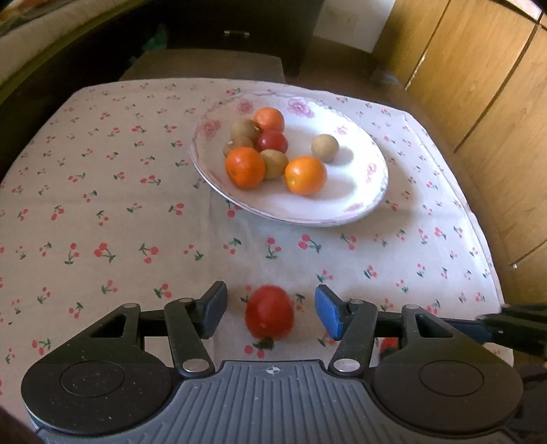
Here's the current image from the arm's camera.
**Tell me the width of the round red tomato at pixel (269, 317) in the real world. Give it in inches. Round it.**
Approximately 1 in.

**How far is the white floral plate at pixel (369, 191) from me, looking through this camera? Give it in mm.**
Approximately 215 mm.

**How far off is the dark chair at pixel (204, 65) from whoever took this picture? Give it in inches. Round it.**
Approximately 14 in.

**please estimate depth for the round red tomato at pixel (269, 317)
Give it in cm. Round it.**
Approximately 14 cm.

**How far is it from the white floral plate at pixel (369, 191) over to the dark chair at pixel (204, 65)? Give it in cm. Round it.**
Approximately 35 cm.

